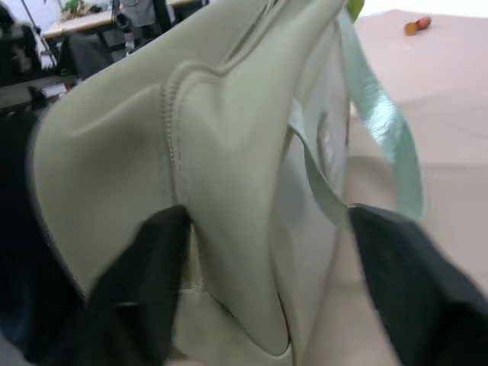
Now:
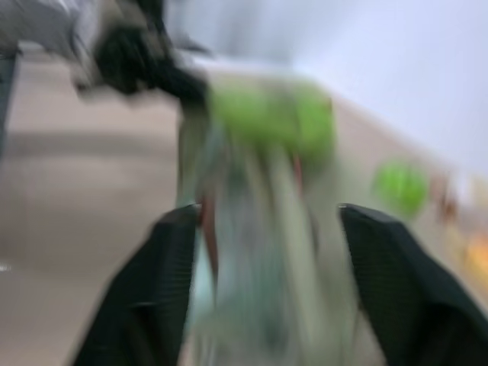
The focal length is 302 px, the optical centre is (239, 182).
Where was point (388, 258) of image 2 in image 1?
on the gripper
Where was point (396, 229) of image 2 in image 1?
on the gripper
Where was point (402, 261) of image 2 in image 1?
on the gripper
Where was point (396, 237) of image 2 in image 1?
on the gripper
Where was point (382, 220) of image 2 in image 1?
on the gripper
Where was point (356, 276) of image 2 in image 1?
on the gripper
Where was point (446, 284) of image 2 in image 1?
on the gripper
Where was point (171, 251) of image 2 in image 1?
on the gripper
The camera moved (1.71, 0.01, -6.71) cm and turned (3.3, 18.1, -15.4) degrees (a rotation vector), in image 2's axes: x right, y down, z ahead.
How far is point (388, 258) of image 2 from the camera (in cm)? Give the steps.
Same point in image 1: it moves with the camera, so can't triangulate
Depth ≈ 7.2 cm
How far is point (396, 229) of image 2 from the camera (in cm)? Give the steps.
Same point in image 1: it moves with the camera, so can't triangulate
Depth ≈ 7.6 cm
